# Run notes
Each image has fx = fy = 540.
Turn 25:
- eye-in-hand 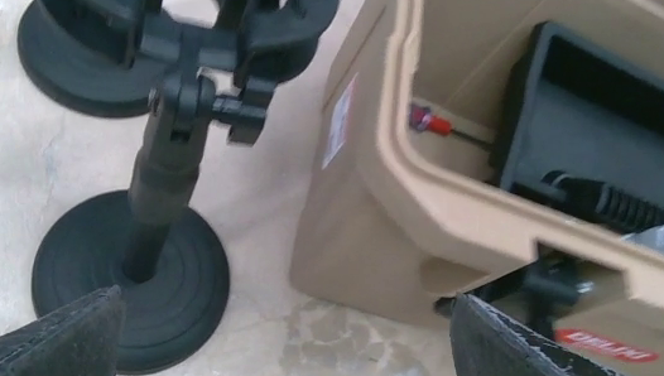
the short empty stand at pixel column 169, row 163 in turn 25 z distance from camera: 192 mm
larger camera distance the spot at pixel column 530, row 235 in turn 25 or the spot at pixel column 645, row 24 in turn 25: The spot at pixel column 645, row 24 in turn 25
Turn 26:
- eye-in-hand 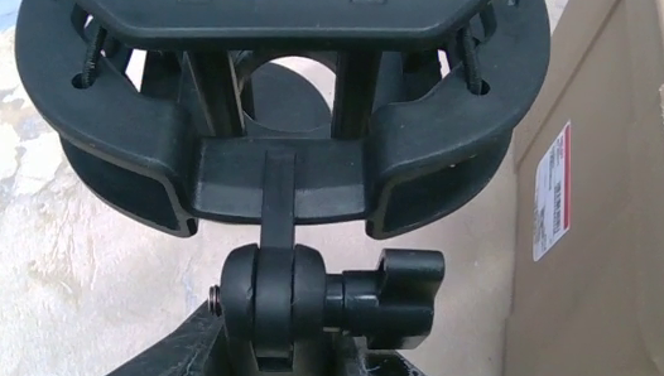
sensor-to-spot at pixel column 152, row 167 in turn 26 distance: 96 mm
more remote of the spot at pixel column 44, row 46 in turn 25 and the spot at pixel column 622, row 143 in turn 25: The spot at pixel column 622, row 143 in turn 25
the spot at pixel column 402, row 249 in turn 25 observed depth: 267 mm
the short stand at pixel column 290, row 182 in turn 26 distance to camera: 108 mm
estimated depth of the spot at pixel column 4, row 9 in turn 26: 372 mm
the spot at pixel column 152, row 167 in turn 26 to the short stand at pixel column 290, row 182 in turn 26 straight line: 27 mm
